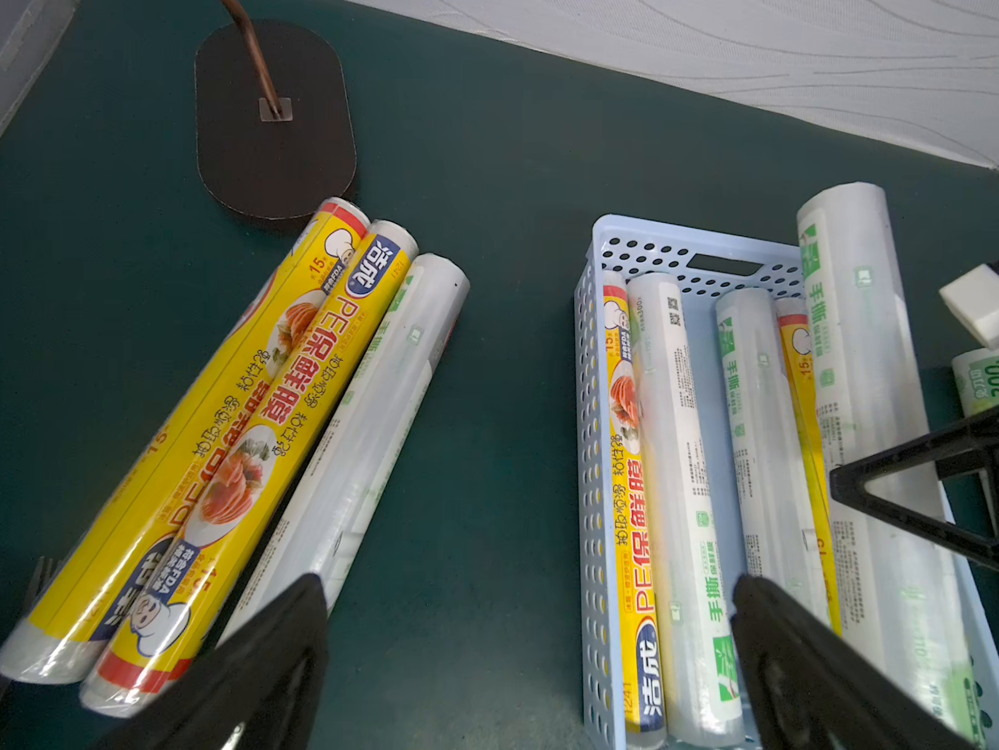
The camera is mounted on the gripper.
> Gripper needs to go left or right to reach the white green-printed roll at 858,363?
right
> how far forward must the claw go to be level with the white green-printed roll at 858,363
16 centimeters
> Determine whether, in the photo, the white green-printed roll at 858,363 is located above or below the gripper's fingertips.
above
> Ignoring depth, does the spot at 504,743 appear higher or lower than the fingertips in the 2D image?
lower
